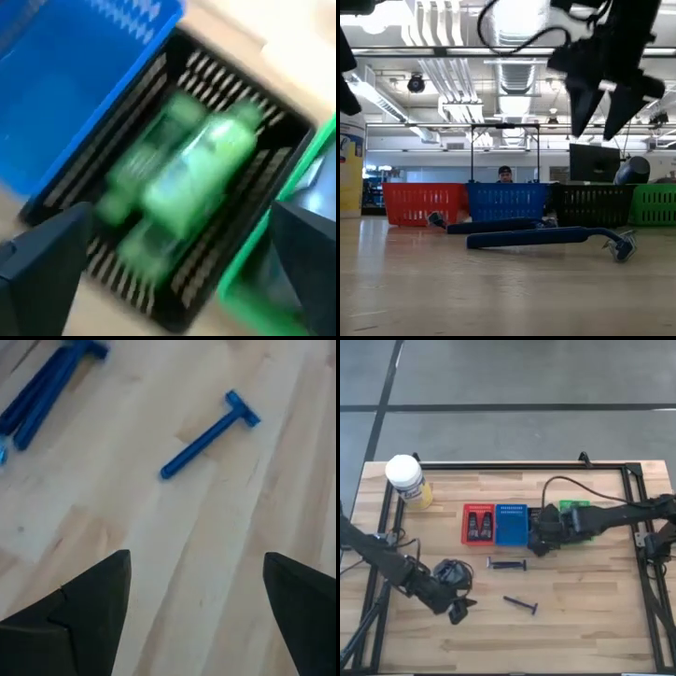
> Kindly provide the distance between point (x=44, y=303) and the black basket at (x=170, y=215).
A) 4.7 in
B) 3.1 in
A)
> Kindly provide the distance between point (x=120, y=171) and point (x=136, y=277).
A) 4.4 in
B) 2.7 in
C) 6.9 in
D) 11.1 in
B)
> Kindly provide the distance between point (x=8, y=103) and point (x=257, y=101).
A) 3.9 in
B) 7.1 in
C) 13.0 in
B)
